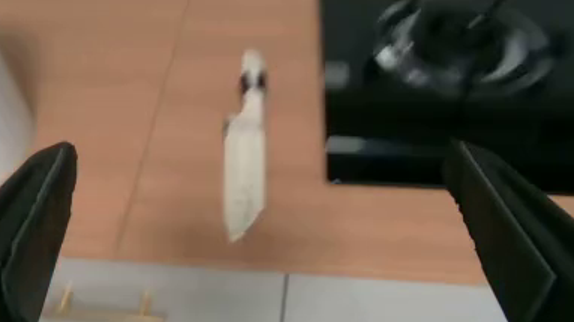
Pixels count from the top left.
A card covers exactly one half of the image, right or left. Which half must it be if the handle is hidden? left
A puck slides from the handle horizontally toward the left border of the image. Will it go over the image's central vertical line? no
